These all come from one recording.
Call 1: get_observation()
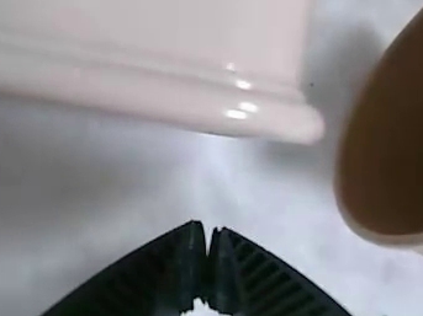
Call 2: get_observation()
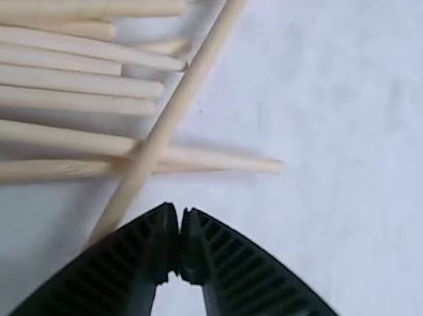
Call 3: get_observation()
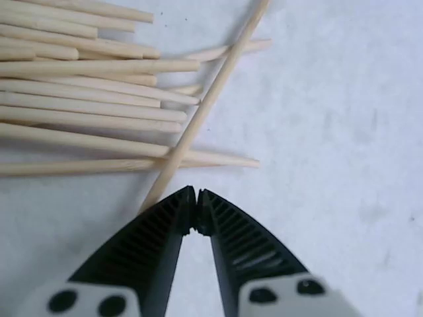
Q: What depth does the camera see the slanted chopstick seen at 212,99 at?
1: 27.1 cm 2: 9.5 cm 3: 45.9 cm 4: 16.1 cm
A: 4
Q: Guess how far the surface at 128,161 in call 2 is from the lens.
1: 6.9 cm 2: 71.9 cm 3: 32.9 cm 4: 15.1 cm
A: 4
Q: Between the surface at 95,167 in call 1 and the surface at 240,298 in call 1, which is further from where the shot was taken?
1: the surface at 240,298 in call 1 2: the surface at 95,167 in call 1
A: 2
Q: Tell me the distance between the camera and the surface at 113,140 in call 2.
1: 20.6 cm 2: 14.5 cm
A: 2
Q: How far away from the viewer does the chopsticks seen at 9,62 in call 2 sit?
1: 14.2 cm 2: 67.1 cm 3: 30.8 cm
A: 1
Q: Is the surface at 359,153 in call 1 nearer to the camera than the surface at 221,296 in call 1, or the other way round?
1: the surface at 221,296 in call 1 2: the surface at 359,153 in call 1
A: 1
